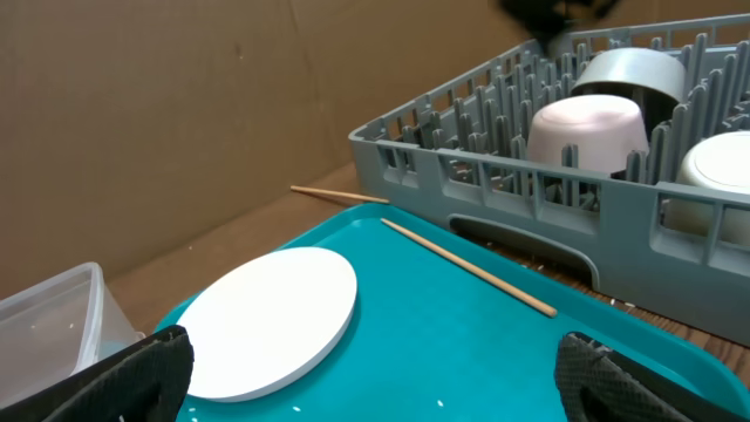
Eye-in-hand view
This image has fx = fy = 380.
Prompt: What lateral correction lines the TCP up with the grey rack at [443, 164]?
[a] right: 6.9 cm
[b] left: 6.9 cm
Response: a

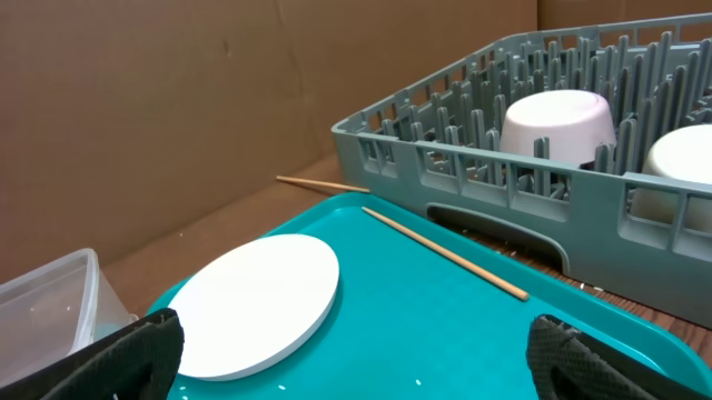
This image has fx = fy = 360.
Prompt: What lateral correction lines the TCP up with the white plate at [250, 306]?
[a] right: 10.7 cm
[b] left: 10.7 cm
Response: b

